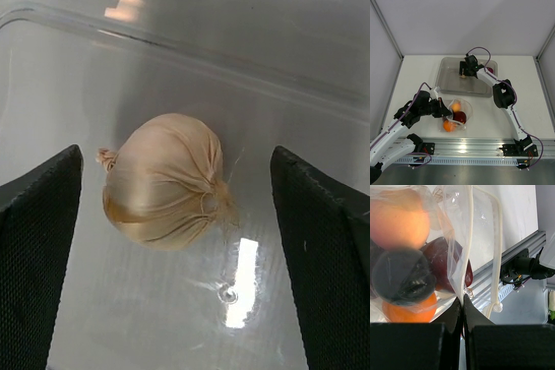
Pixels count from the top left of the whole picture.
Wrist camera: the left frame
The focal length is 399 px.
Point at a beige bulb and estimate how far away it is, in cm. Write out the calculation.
Pixel: (164, 181)
Endpoints: (150, 119), (177, 248)
Apparent size = √((177 − 150)² + (248 − 119)²) = 132 px
Real size ≈ 4.5 cm
Depth = focal length × real size / apparent size = 399 × 4.5 / 132 = 13.6 cm
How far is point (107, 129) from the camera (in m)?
0.176
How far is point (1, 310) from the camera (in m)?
0.080
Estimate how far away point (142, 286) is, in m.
0.182
